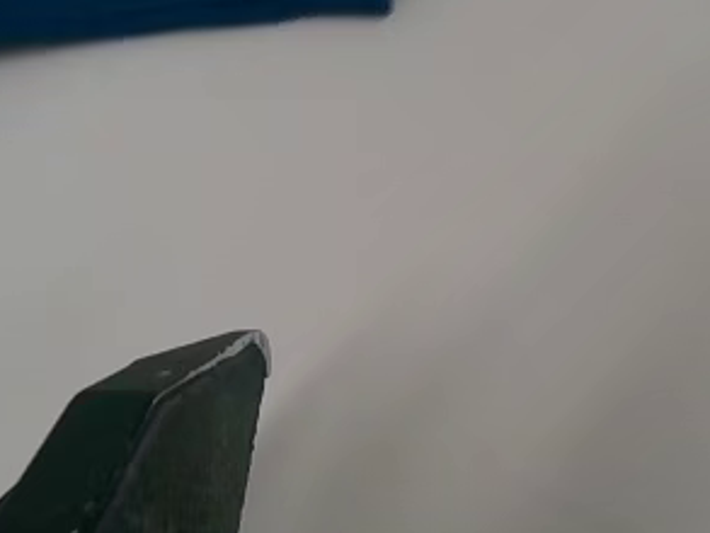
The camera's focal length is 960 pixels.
Depth estimate for the surface at (102, 451), please.
[A] 0.4 inches
[B] 1.5 inches
[C] 0.8 inches
[D] 2.8 inches
[D]
Tell me how far into the scene the surface at (107, 473) sits, measured from the camera.
[A] 4.3 inches
[B] 2.7 inches
[B]
Of the surface at (405, 420) and the surface at (228, 502), is the latter farther from the camera?
[A] Yes
[B] No
[B]
Could you tell me how far apart the surface at (107, 473) and the surface at (1, 18) really are?
[A] 23.5 inches
[B] 11.2 inches
[C] 49.2 inches
[D] 5.4 inches
[D]
Tell me the distance from the camera to the surface at (1, 18).
[A] 2.4 inches
[B] 1.4 inches
[C] 4.2 inches
[D] 7.2 inches
[D]
Give me the range from the camera to the surface at (614, 398).
[A] 5.2 inches
[B] 9.5 inches
[A]
